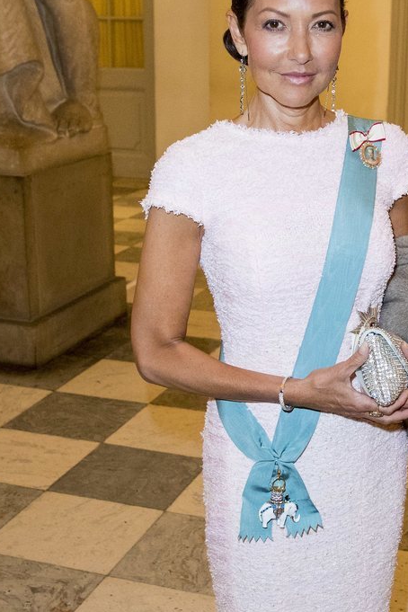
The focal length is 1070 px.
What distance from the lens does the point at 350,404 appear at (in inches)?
53.6

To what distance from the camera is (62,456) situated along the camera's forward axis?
3.70m

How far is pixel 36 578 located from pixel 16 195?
1.95 m

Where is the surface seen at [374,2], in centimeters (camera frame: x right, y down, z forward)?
(128, -227, 813)

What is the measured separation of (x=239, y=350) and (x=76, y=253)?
3421 mm

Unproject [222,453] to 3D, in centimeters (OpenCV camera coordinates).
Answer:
(3, 21, 152)

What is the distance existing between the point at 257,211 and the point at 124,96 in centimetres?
814

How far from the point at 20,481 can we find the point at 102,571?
69 cm

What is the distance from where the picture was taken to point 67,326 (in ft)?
15.7

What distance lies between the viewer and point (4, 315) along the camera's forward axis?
180 inches

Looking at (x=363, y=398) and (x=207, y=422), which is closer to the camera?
(x=363, y=398)

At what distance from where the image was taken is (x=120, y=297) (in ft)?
17.2

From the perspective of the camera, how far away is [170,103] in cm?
879

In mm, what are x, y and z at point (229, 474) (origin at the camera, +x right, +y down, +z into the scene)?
(37, 242, 1519)

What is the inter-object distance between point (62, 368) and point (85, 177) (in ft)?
2.91

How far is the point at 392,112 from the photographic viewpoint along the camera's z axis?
8426 mm

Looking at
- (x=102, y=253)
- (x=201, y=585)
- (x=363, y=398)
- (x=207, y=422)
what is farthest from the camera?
(x=102, y=253)

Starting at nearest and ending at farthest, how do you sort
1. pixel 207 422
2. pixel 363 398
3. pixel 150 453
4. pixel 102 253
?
pixel 363 398
pixel 207 422
pixel 150 453
pixel 102 253

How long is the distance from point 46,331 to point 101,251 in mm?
641

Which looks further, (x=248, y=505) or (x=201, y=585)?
(x=201, y=585)

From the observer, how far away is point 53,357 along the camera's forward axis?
4.70 m

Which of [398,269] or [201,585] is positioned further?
[201,585]

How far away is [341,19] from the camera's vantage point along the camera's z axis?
1.52m
